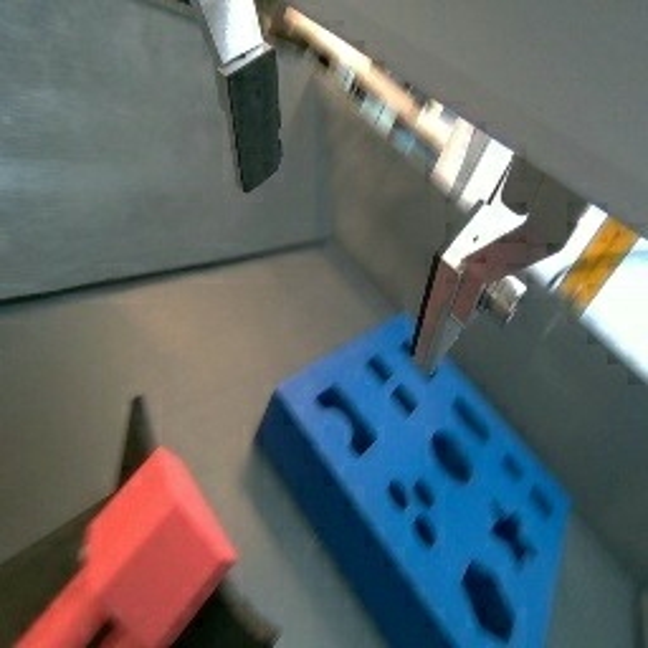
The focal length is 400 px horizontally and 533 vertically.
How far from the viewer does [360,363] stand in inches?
14.89

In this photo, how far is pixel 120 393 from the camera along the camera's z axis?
0.993 feet

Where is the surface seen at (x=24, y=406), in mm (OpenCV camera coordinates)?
(-198, 42, 264)

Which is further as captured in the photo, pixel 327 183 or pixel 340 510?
pixel 327 183

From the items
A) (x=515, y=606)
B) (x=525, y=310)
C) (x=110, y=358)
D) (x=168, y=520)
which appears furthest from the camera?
(x=525, y=310)

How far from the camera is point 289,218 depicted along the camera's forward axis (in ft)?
1.82

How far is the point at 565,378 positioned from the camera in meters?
0.48

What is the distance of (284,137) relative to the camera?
555mm

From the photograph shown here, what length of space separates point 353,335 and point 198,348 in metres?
0.20

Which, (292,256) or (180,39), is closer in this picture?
(180,39)

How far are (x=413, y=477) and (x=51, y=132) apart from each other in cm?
36.8

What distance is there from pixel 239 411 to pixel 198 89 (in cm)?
28.4

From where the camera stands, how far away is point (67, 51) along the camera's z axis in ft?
1.12

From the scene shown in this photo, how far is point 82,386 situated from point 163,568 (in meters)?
0.17

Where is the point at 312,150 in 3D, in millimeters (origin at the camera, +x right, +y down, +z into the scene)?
(-6, -198, 601)

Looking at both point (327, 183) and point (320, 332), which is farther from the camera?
point (327, 183)

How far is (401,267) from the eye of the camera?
0.57m

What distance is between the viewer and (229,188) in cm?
47.2

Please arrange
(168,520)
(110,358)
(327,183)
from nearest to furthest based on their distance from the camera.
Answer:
(168,520) → (110,358) → (327,183)

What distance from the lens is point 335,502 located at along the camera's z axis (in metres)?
0.29

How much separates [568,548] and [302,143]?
1.694 feet

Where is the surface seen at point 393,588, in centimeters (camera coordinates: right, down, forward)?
(5.2, 13.5, 26.8)

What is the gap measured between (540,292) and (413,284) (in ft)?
0.52
